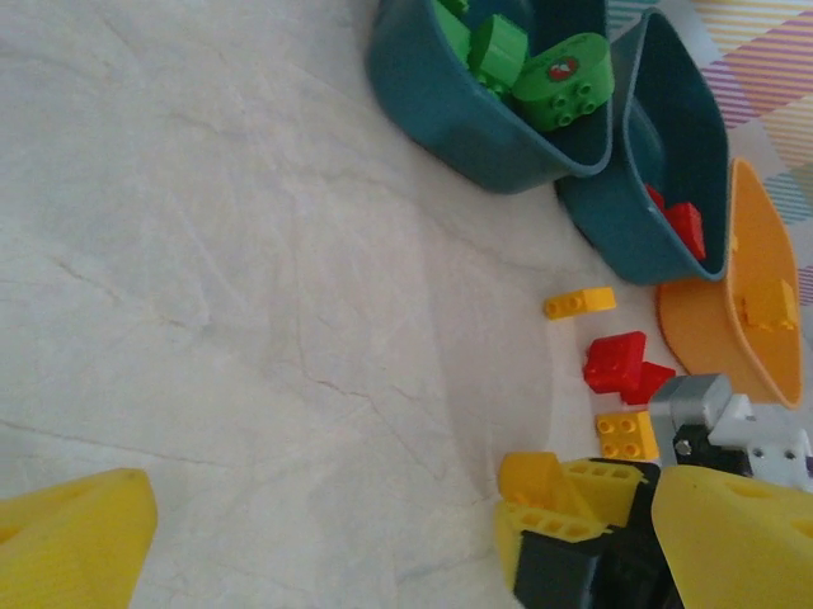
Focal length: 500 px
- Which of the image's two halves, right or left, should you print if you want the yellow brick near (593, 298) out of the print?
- Left
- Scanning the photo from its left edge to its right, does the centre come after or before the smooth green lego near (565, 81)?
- Before
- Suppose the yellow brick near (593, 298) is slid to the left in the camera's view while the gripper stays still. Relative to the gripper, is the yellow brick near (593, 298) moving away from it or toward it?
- Toward it
